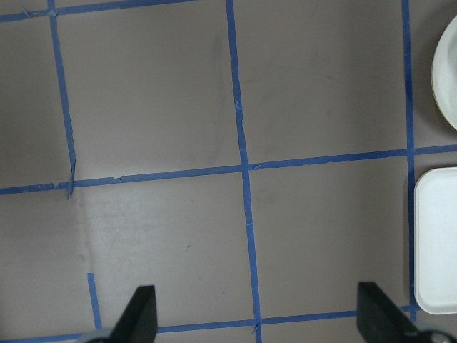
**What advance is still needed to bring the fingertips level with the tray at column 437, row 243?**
Around 12.9 inches forward.

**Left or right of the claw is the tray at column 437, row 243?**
Looks like right.

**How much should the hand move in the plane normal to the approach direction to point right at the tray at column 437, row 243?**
Move the gripper 11.7 inches right and 3.4 inches down.

